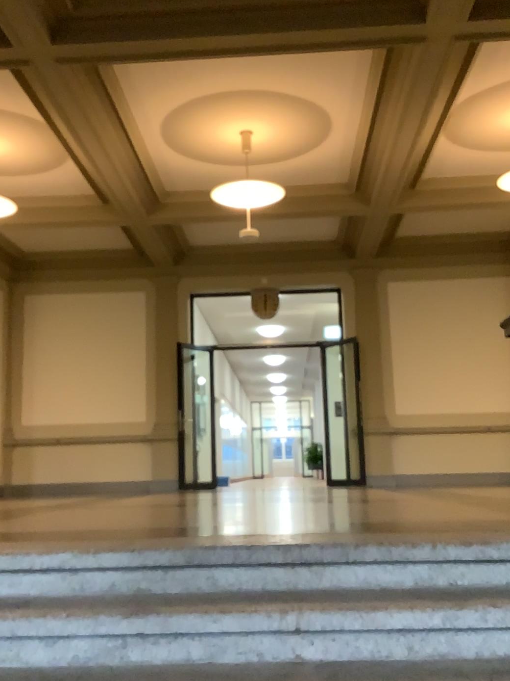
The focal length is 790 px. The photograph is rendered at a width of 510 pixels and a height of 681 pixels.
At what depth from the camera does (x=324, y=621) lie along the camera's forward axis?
7.78ft

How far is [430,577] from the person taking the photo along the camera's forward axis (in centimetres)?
258

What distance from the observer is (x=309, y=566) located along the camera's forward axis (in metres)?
2.63

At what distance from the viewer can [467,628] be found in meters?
2.32

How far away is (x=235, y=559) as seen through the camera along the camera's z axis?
8.81ft

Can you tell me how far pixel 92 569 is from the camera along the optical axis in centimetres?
266

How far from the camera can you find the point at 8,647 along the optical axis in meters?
2.36

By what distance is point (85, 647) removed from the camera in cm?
235

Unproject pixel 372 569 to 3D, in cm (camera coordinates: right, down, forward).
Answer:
(38, 75, 259)

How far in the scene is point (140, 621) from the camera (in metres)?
2.44
